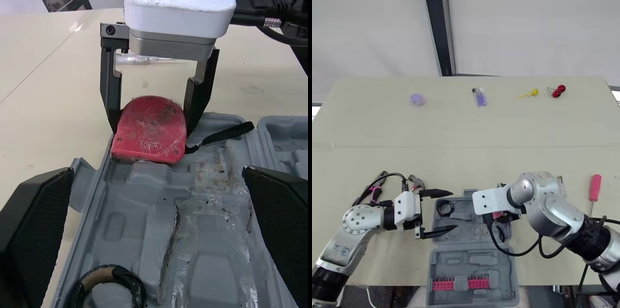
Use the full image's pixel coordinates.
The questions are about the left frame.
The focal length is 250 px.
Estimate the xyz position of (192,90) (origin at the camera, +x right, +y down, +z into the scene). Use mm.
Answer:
(29, -49, 197)

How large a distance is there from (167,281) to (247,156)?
0.116 metres

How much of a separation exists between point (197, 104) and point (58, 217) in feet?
0.489

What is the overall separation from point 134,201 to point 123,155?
39 mm

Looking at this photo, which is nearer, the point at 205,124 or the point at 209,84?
the point at 209,84

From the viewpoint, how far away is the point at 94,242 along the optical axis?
0.166m

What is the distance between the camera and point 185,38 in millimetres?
114

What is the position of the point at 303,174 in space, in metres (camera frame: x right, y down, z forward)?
(0.109, 0.015, 0.189)

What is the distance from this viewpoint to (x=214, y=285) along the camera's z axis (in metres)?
0.145

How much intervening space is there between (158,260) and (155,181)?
0.201 feet

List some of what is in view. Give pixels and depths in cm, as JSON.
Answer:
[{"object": "red tape measure", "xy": [149, 133], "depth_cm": 20.4}]

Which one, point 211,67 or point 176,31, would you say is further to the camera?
point 211,67

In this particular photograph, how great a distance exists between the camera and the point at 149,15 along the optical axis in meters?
0.105

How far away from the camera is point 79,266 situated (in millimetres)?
152

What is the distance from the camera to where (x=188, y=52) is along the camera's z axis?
0.121 m

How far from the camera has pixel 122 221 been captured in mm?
177

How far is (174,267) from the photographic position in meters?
0.154

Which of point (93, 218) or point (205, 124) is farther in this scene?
point (205, 124)
